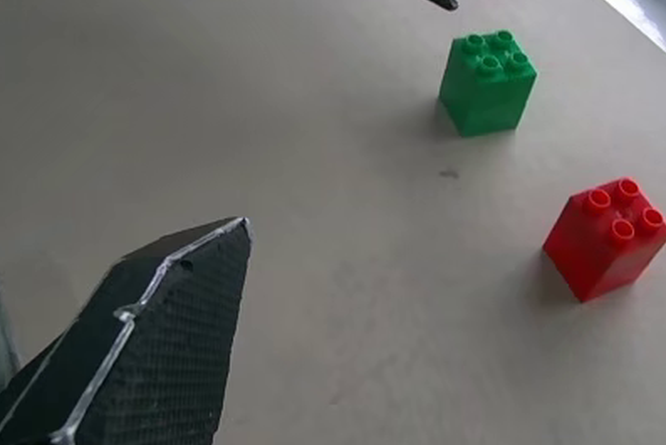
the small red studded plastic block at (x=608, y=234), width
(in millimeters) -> approximately 46 millimeters
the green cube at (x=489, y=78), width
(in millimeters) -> approximately 45 millimeters
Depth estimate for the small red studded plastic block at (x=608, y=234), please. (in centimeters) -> approximately 24.9 centimeters
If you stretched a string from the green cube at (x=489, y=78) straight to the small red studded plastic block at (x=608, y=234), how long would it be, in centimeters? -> approximately 8.8 centimeters
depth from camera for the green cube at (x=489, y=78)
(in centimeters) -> approximately 29.4 centimeters
